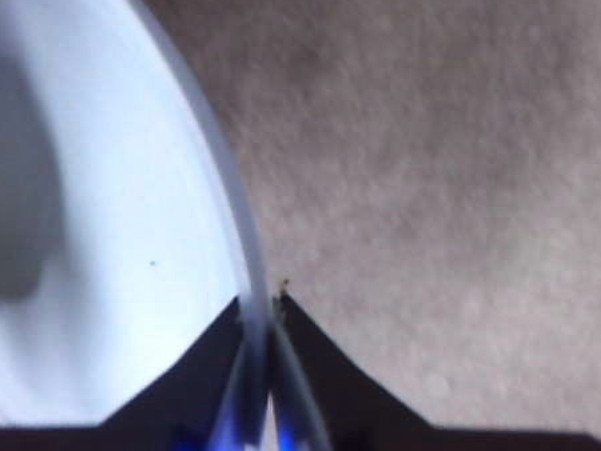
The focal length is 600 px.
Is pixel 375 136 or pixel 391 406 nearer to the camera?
pixel 391 406

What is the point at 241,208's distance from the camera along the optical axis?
0.387 feet

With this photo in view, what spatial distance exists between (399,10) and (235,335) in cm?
16.4

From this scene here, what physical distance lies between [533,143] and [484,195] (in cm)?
2.4

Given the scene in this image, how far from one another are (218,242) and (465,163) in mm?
120

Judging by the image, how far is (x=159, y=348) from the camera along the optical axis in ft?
0.499

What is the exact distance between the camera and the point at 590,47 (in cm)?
20.2

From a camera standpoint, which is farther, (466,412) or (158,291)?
(466,412)

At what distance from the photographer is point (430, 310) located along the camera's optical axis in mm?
235

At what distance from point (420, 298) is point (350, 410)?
155mm

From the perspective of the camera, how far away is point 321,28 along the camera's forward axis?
242 millimetres

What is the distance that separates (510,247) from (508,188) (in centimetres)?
2.1

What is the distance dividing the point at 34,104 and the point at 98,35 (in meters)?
0.032

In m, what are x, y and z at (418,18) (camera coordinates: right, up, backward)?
(0.044, 0.078, -0.225)

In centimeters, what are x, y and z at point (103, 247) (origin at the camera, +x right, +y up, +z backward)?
(-5.1, -0.6, -15.3)

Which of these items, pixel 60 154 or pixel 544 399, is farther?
pixel 544 399

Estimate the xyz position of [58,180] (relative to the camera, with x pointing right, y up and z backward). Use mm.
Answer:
(-64, 12, -154)

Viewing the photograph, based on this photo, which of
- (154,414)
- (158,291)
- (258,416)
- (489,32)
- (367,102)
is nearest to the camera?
(154,414)

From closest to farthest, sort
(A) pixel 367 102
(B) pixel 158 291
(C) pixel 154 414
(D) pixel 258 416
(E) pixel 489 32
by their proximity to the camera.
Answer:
(C) pixel 154 414
(D) pixel 258 416
(B) pixel 158 291
(E) pixel 489 32
(A) pixel 367 102

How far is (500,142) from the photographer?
0.218 m

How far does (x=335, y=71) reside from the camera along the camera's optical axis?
0.793 ft

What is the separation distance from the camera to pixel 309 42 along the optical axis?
0.245 m

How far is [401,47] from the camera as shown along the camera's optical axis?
229 mm
